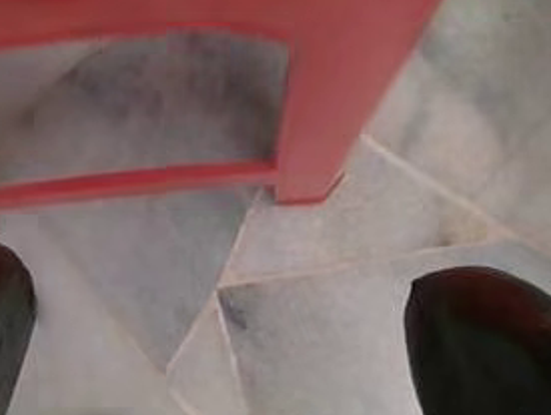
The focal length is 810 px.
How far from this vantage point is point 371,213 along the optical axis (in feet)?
2.194

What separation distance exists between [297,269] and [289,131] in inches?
10.43

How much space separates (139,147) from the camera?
0.644 metres

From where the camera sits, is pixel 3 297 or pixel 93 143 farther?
pixel 93 143

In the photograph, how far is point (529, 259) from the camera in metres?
0.687

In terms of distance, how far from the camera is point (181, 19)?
234 millimetres

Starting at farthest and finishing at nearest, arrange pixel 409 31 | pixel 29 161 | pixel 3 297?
pixel 29 161 → pixel 409 31 → pixel 3 297

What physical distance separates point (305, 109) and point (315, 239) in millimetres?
308

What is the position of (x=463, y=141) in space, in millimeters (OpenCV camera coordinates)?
(148, -54, 685)

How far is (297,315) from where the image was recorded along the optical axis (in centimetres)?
65.5

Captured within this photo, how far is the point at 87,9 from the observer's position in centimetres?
22.2

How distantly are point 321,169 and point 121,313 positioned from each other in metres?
0.224

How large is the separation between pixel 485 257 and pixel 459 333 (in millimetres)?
610

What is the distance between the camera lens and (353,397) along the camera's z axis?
65.8 centimetres

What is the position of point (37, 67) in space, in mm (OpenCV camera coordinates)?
(-192, -113, 636)

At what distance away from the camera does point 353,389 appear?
0.658 meters

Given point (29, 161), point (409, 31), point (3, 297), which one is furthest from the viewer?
point (29, 161)

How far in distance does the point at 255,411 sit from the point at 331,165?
0.245m

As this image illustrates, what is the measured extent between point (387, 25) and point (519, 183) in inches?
17.74

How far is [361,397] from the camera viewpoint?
0.658 m

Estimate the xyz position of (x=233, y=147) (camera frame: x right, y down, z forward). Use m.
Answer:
(-0.036, -0.049, 0.654)

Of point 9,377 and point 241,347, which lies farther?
point 241,347
